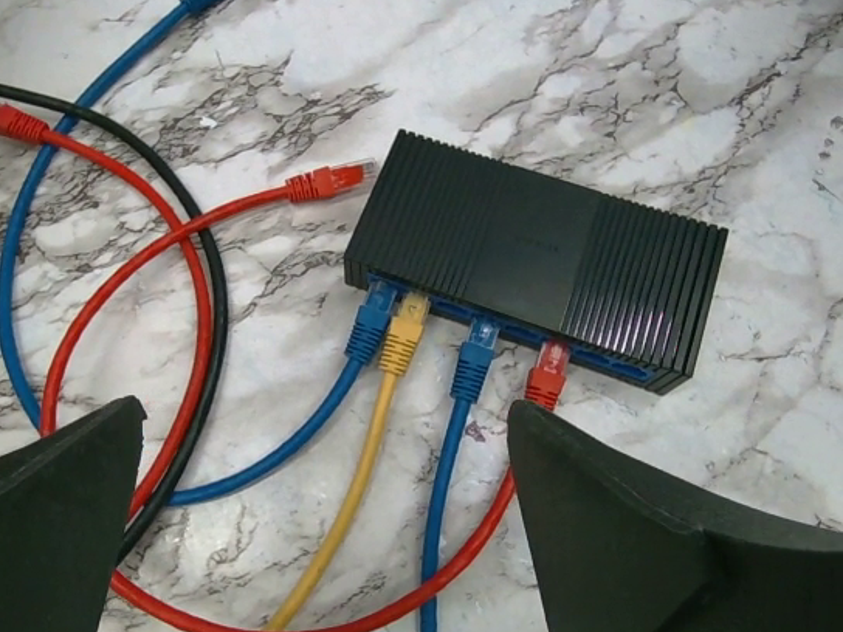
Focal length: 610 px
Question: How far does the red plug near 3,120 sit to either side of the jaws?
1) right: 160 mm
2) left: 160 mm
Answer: 2) left: 160 mm

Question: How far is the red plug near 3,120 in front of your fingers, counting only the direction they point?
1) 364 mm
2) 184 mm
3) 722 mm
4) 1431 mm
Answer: 2) 184 mm

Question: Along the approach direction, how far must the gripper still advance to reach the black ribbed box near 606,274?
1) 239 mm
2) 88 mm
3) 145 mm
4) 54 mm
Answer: 2) 88 mm

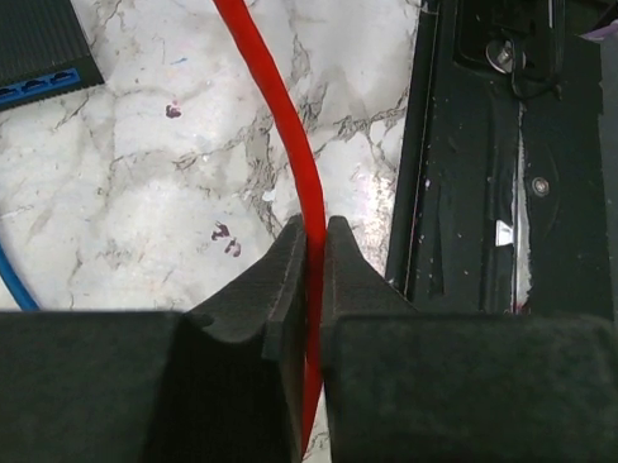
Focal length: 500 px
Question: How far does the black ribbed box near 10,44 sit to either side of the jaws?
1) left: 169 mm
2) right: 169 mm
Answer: 1) left: 169 mm

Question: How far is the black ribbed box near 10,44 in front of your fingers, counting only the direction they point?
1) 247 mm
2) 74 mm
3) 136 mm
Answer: 3) 136 mm

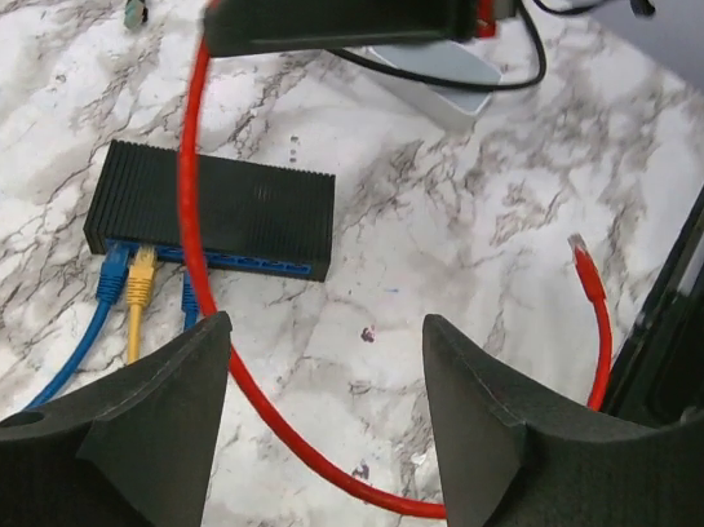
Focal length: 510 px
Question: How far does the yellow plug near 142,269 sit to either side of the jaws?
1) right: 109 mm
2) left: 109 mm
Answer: 2) left: 109 mm

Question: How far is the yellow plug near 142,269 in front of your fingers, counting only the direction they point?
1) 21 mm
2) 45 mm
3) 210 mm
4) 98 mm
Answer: 4) 98 mm

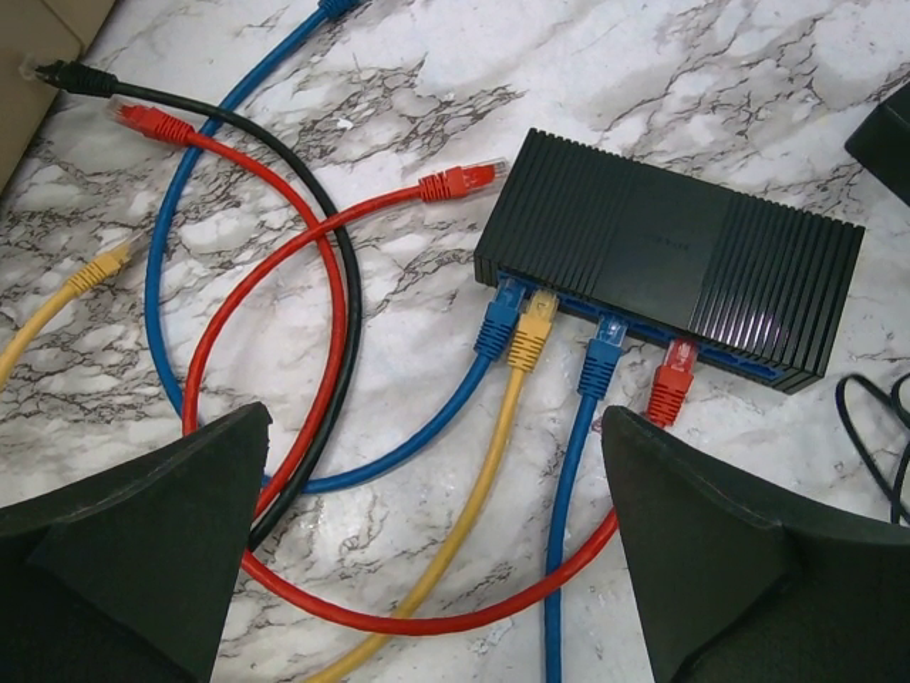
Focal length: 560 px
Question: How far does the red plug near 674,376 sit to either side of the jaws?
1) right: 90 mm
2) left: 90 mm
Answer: 1) right: 90 mm

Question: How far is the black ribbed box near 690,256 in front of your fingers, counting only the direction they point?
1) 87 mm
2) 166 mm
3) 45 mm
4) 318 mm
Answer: 1) 87 mm

